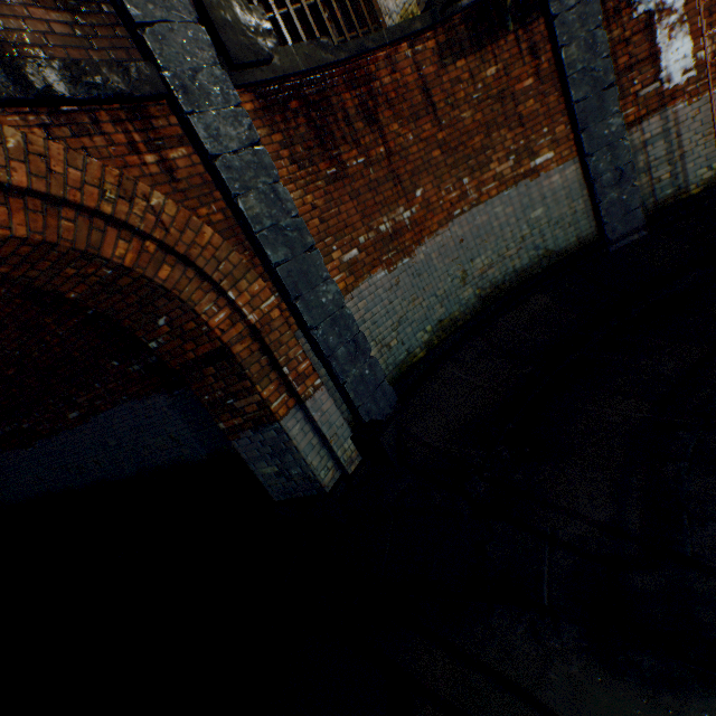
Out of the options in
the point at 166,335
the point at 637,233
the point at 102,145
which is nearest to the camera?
the point at 102,145

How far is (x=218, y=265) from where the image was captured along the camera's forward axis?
11.2 feet

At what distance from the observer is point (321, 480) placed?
419cm

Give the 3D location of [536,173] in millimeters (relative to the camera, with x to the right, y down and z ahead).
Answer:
(2913, -3004, 5844)

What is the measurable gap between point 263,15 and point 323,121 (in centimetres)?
117

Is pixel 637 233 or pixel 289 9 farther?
pixel 289 9

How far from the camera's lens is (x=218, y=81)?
3.55 metres

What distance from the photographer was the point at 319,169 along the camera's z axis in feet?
14.7

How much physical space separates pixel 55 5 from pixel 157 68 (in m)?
0.73

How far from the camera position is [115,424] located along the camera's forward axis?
608 cm

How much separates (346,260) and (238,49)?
2.39 metres

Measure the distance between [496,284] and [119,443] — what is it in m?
7.16

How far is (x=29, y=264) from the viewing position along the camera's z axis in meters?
2.76

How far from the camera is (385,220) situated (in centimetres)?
506

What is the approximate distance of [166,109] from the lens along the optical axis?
338 cm

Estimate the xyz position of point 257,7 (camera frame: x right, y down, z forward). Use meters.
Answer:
(-1.11, -3.88, 3.96)

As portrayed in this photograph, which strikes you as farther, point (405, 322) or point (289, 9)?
point (289, 9)

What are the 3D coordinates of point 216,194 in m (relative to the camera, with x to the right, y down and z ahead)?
(-1.44, -1.67, 3.64)

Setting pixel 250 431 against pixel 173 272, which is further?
pixel 250 431

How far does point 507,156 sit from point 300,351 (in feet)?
15.3

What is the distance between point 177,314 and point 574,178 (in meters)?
6.44

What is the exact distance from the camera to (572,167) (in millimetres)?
5902

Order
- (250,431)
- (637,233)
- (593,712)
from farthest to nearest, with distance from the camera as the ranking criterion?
1. (637,233)
2. (250,431)
3. (593,712)
